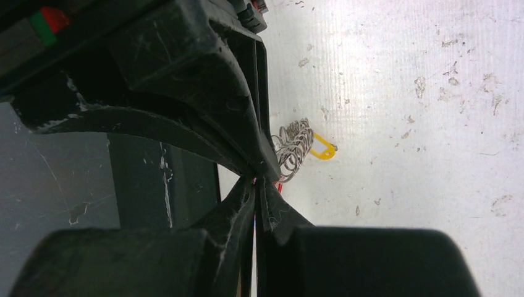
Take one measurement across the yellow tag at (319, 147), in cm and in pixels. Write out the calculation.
True size ≈ 2.7 cm
Edge pixels: (312, 142), (332, 156)
Apparent size = √((332 - 312)² + (156 - 142)²) = 24 px
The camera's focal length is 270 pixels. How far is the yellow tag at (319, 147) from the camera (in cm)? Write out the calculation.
Depth = focal length · true size / apparent size = 270 · 2.7 / 24 = 30.4 cm
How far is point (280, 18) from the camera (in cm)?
28.8
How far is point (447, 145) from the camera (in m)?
0.28
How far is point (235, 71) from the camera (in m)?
0.08
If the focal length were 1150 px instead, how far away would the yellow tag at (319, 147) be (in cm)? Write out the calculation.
Depth = focal length · true size / apparent size = 1150 · 2.7 / 24 = 129.4 cm
